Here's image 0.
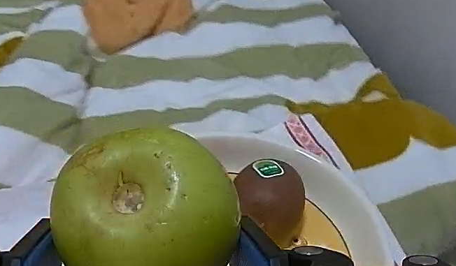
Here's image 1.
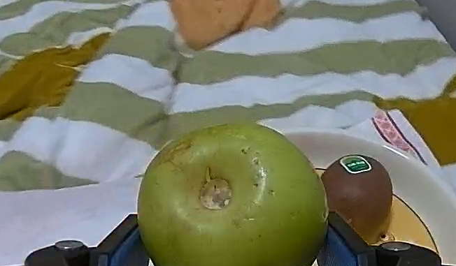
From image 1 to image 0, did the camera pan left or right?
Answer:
right
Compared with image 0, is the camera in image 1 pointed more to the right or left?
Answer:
left
